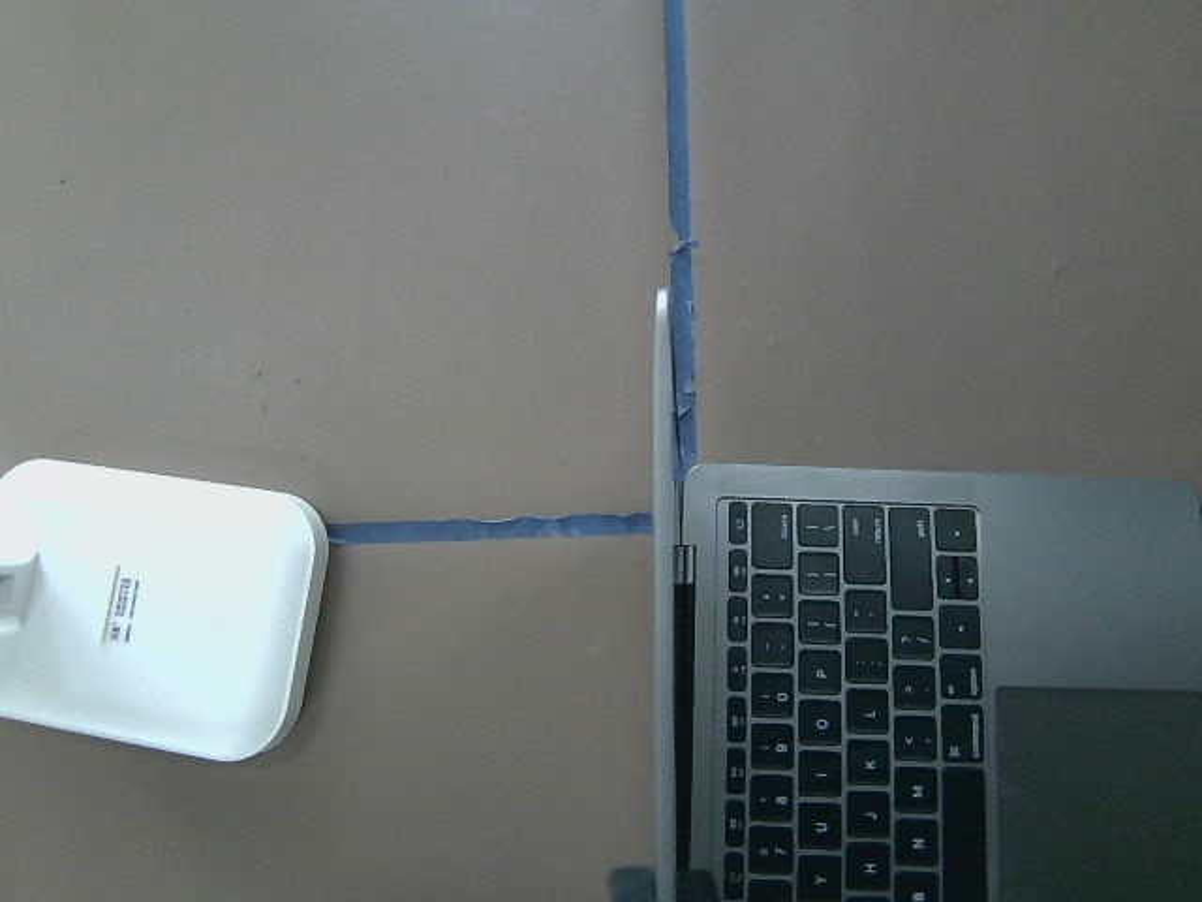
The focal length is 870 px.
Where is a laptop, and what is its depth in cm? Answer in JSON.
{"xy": [1090, 585], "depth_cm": 34.7}
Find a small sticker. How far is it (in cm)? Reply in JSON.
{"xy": [123, 606], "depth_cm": 39.9}
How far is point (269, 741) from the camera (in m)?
0.387
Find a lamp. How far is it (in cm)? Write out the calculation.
Pixel: (160, 630)
Edge pixels: (132, 742), (170, 478)
Span in pixels = √((170 − 132)² + (742 − 478)²) = 267 px
True span ≈ 12.0 cm
Distance from the camera = focal length × true span / span in pixels = 870 × 12.0 / 267 = 39.1 cm
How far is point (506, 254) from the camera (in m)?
0.420
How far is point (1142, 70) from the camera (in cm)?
39.0
